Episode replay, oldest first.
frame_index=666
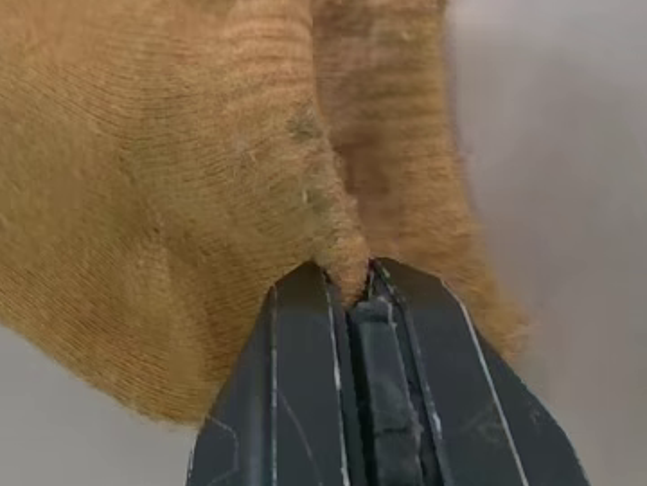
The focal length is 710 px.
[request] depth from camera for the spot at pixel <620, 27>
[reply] The depth is 121 mm.
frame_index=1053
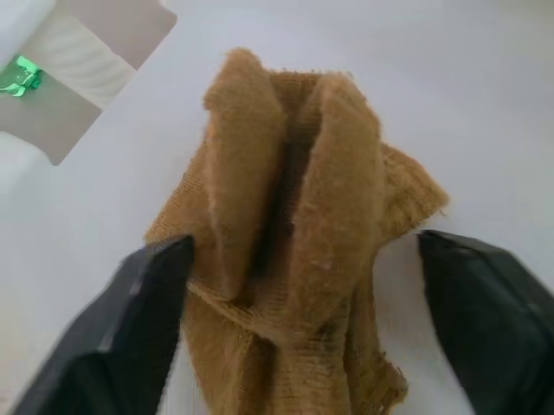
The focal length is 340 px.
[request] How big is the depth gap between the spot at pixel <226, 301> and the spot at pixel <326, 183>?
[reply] 29 mm.
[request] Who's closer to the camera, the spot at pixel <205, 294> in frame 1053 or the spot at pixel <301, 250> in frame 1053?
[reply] It looks like the spot at pixel <301, 250> in frame 1053 is nearer.
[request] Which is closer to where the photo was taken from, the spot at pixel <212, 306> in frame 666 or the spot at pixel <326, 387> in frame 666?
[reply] The spot at pixel <326, 387> in frame 666 is the nearer one.
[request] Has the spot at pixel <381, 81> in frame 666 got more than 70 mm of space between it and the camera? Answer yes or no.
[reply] yes
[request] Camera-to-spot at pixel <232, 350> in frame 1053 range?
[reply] It's roughly 98 mm from the lens.
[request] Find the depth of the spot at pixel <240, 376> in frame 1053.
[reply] 91 mm.
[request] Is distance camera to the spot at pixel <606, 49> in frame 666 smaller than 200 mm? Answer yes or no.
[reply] yes
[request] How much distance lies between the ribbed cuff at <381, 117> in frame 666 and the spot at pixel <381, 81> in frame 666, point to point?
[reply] 6 mm
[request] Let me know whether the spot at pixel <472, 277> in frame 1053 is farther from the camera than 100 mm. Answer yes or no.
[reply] no
